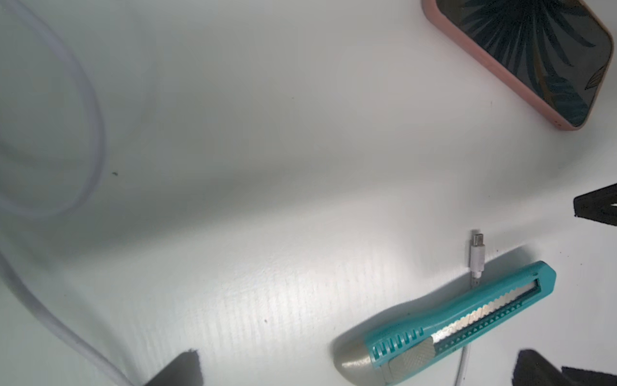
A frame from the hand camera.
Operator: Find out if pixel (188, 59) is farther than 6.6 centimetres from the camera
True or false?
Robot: true
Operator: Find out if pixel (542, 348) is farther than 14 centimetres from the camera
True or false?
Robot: true
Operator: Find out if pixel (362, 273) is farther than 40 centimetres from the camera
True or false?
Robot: false
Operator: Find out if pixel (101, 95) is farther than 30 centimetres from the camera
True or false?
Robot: false
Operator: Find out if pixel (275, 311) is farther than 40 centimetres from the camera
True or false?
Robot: false
